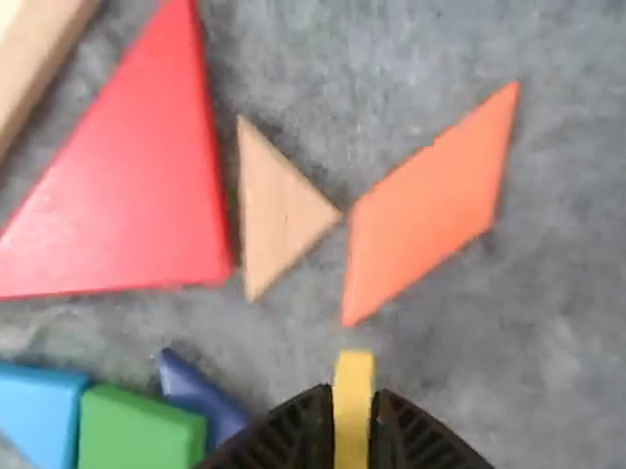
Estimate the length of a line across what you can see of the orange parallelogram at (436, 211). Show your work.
Actual span: about 2.7 cm
Endpoints: (401, 165), (463, 246)
Span in pixels = sqrt((463 - 401)^2 + (246 - 165)^2) = 102 px
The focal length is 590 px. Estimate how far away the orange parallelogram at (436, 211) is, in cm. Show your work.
Distance = focal length * actual span / span in pixels = 590 * 2.7 / 102 = 15.6 cm
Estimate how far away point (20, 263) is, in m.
0.149
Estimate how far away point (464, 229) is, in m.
0.157
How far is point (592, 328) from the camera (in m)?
0.172
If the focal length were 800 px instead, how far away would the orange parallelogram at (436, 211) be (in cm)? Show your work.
Distance = focal length * actual span / span in pixels = 800 * 2.7 / 102 = 21.2 cm
